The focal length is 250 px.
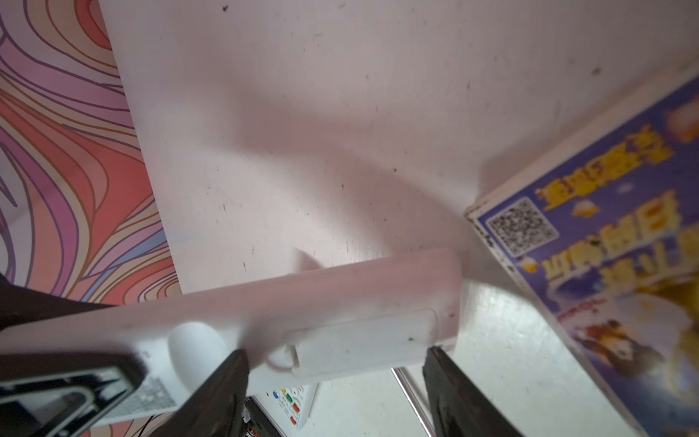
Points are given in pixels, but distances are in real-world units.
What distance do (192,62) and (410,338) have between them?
0.275 m

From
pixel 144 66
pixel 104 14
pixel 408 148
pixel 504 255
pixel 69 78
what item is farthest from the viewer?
pixel 69 78

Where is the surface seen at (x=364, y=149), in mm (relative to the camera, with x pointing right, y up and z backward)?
(7, 34, -131)

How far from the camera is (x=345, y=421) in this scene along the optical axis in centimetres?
22.1

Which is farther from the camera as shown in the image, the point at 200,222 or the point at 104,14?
the point at 104,14

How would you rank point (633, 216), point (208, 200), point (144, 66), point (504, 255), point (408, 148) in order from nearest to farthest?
point (633, 216) < point (504, 255) < point (408, 148) < point (208, 200) < point (144, 66)

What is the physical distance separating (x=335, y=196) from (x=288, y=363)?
0.288 feet

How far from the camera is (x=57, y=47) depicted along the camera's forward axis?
0.374 meters

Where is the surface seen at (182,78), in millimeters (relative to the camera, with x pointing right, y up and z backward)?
(-170, 134, -246)

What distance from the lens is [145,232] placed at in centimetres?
50.9

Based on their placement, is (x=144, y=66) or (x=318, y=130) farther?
(x=144, y=66)

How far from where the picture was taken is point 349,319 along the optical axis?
0.096 m

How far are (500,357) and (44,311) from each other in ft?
0.637

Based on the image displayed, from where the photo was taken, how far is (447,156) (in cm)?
10.6

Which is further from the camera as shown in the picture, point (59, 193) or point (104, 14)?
point (59, 193)

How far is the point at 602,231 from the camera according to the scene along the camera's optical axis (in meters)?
0.070

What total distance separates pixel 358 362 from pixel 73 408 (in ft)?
0.344

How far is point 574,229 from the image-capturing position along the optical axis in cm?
7.3

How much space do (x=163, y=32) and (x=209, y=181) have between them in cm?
14.4

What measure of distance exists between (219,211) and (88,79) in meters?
0.394

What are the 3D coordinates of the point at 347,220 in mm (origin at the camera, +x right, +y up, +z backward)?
(-2, -1, -152)

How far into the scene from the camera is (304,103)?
14.9 cm

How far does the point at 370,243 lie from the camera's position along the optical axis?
0.146m
